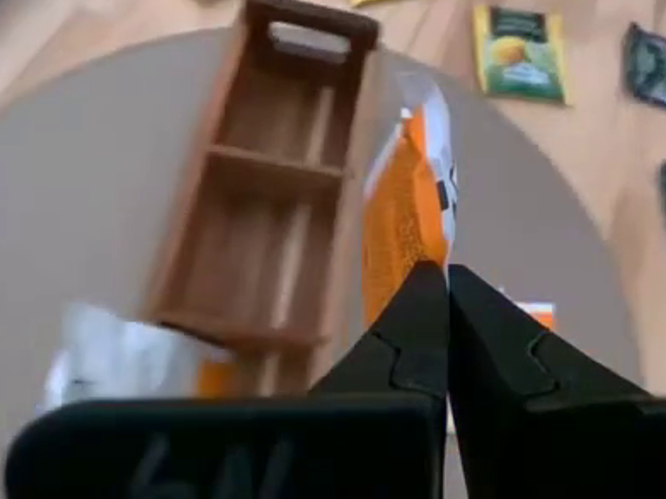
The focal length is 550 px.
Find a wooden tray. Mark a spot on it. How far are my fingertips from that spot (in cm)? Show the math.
Where the fingertips would meet: pixel (444, 294), depth ≈ 11.0 cm
Wooden tray: pixel (249, 285), depth ≈ 26.7 cm
Ahead = object depth - fingertip depth = 26.7 - 11.0 = 15.7 cm
Right of the fingertips ≈ -8.0 cm
Down from the fingertips ≈ 2.3 cm
Distance = sqrt(ahead^2 + right^2 + down^2) = sqrt(15.7^2 + (-8.0)^2 + 2.3^2) = 17.8 cm
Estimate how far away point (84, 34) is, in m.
0.315
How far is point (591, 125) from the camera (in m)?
0.366
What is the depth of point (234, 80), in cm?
27.1
